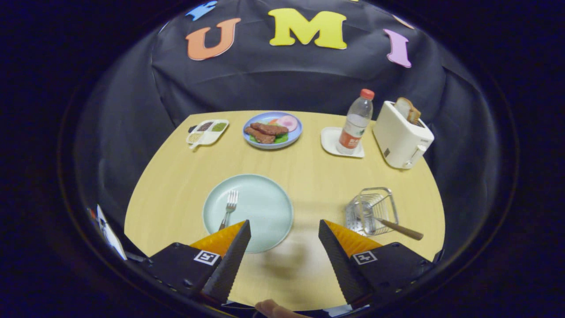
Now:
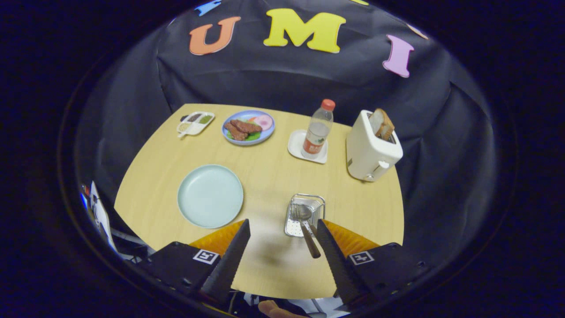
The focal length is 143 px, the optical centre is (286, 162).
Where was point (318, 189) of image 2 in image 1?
[364, 184]
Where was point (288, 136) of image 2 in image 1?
[319, 134]
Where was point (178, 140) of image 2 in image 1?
[191, 152]
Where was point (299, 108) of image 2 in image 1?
[316, 108]
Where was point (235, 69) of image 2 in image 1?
[242, 73]
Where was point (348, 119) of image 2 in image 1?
hidden
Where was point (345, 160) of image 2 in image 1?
[379, 152]
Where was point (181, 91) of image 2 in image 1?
[182, 102]
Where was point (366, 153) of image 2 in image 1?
[404, 140]
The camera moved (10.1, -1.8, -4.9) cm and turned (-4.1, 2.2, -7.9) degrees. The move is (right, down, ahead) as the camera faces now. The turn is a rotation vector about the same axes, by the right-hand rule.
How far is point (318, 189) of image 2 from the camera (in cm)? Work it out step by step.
In image 1: (364, 184)
Lens distortion: too large to triangulate
Depth ≈ 40.2 cm
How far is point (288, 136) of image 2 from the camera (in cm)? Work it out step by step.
In image 1: (319, 134)
Lens distortion: small
With the camera's turn undone = (319, 134) rotated by (4.1, -2.2, 7.9) degrees = (318, 128)
Disparity in x = 318 − 288 = 30 px
Pixels from centre = 318 − 286 = 32 px
Depth = (focal length × move right − pixels from centre × move ahead) ÷ disparity = (143 × 10.1 − 32 × (-4.9)) ÷ 30 = (1444.3 − (-156.8)) ÷ 30 = 1601.1 ÷ 30 = 53.4 cm
